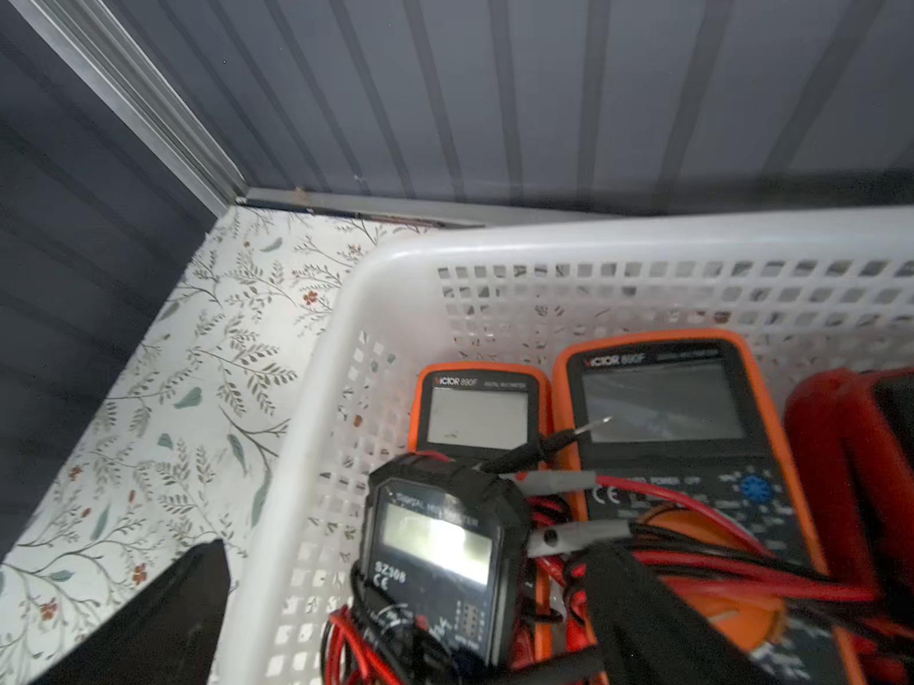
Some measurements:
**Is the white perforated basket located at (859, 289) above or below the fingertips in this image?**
Above

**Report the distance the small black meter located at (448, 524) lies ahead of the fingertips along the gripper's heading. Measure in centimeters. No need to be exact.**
Around 4 cm

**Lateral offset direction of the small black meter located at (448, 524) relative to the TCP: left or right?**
Right

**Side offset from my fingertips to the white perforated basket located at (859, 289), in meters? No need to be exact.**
Right 0.20 m

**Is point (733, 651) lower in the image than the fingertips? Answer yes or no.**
Yes

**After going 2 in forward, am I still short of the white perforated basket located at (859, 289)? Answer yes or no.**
Yes

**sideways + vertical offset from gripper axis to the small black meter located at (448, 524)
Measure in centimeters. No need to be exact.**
Right 1 cm / down 3 cm

